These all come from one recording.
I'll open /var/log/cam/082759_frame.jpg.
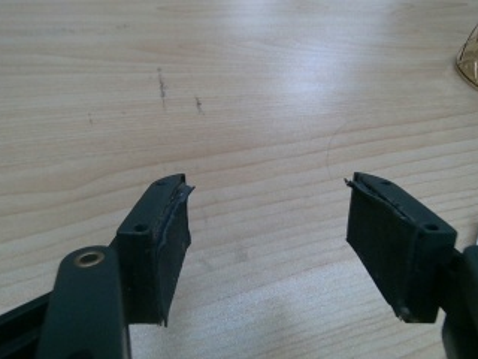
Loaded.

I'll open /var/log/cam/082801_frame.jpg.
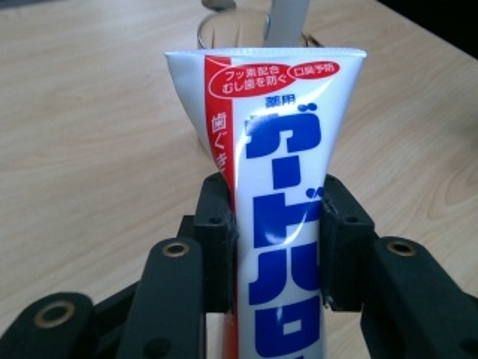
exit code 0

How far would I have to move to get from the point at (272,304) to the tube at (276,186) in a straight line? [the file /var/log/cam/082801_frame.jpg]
around 0.032 m
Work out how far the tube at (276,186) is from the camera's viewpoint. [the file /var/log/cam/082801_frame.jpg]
around 0.086 m
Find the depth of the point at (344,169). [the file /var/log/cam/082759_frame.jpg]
around 0.185 m
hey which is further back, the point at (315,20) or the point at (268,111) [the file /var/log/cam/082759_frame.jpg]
the point at (315,20)
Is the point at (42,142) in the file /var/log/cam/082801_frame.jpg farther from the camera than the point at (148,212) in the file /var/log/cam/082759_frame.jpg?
yes
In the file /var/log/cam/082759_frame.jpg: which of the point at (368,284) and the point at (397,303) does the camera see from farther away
the point at (368,284)
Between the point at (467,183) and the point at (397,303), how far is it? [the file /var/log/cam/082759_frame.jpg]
around 0.151 m
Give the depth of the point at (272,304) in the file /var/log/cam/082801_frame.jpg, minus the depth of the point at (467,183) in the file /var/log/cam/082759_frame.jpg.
-0.105 m
